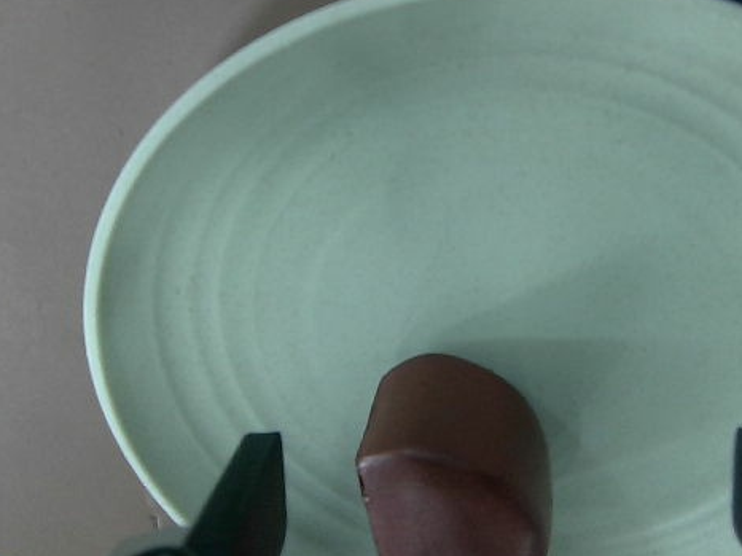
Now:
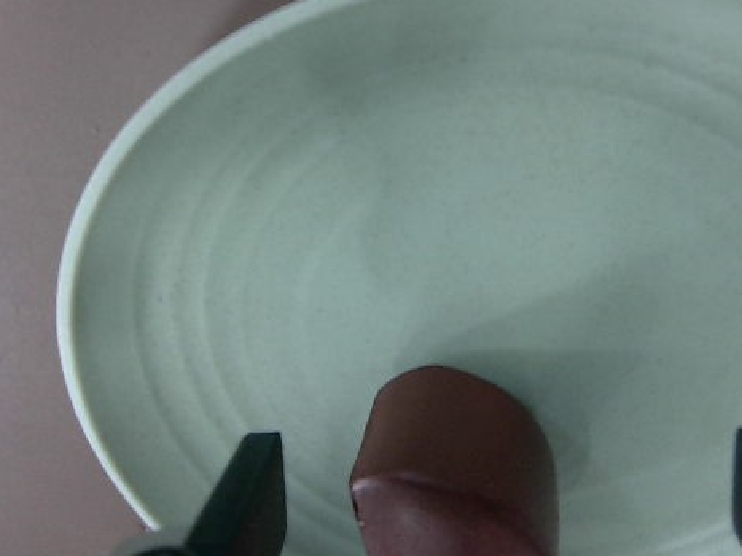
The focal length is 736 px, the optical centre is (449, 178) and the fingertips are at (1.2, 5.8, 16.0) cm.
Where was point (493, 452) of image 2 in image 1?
[490, 432]
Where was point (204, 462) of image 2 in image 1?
[216, 450]
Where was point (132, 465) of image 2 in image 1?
[150, 451]
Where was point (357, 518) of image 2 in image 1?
[363, 496]
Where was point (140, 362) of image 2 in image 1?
[159, 353]
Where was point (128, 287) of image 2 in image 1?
[149, 280]
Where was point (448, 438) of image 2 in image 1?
[448, 419]
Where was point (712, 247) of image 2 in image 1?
[691, 239]
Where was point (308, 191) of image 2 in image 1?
[317, 189]
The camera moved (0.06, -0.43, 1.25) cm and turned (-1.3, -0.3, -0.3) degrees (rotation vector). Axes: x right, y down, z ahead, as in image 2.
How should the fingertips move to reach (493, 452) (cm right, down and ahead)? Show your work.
Same point in image 1: (490, 432)
Lens distortion: small
Corrected for the turn = (490, 432) rotated by (1.3, 0.3, 0.3) degrees = (492, 414)
Shift in y = 414 - 452 = -38 px
Pixels from centre = 414 - 178 = 236 px
Depth = (focal length · move down - pixels from centre · move ahead) / shift = (736 · (-0.43) - 236 · 1.25) / (-38) = (-316.48 - 295) / (-38) = -611.48 / (-38) = 16.1 cm
Right of the camera = (x - centre x) · depth / focal length = (493 - 449) · 16.1 / 736 = 1.0 cm
Down from the camera = (y - centre y) · depth / focal length = (452 - 178) · 16.1 / 736 = 6.0 cm
Offset = (right, down, depth) - fingertips = (1.0, 6.0, 16.1) - (1.2, 5.8, 16.0) = (-0.2, 0.2, 0.1) cm
Would closing now pinch that exact spot? yes
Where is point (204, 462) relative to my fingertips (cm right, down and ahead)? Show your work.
Same point in image 1: (216, 450)
Lens distortion: small
Corrected for the turn = (216, 450) rotated by (1.3, 0.3, 0.3) degrees = (221, 430)
Shift in y = 430 - 462 = -32 px
Pixels from centre = 430 - 178 = 252 px
Depth = (focal length · move down - pixels from centre · move ahead) / shift = (736 · (-0.43) - 252 · 1.25) / (-32) = (-316.48 - 315) / (-32) = -631.48 / (-32) = 19.7 cm
Right of the camera = (x - centre x) · depth / focal length = (204 - 449) · 19.7 / 736 = -6.6 cm
Down from the camera = (y - centre y) · depth / focal length = (462 - 178) · 19.7 / 736 = 7.6 cm
Offset = (right, down, depth) - fingertips = (-6.6, 7.6, 19.7) - (1.2, 5.8, 16.0) = (-7.8, 1.8, 3.7) cm
Would closing now pinch that exact spot? no
